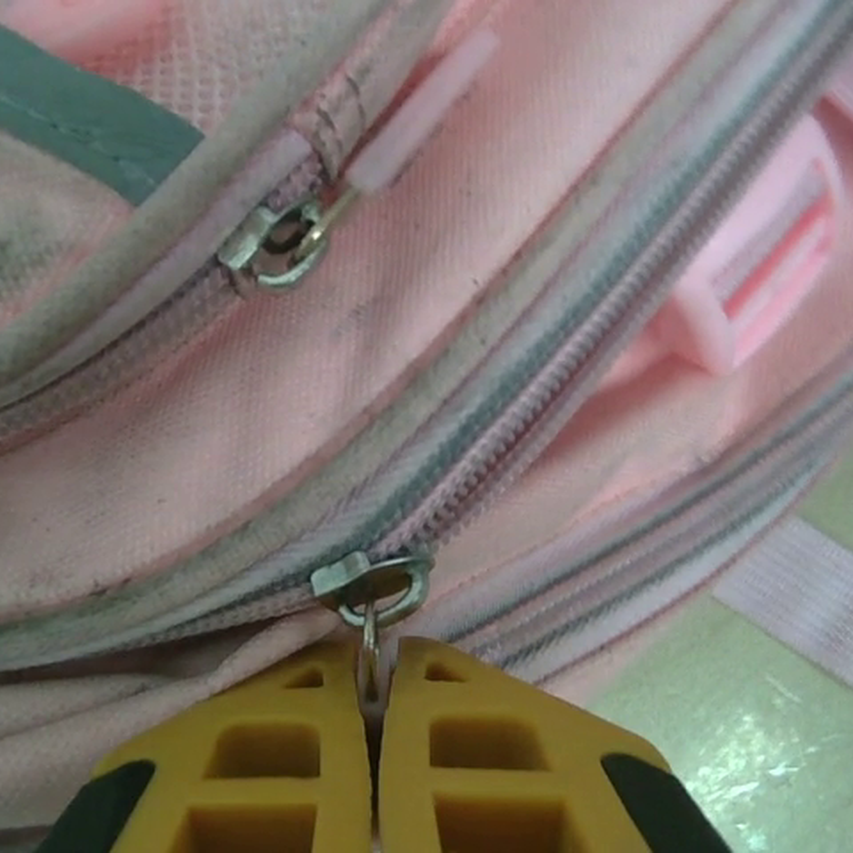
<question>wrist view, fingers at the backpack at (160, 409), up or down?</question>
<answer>up</answer>
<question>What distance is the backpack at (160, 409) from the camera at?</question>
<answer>approximately 3 in</answer>
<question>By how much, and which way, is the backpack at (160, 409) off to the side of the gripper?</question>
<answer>1 in to the left</answer>
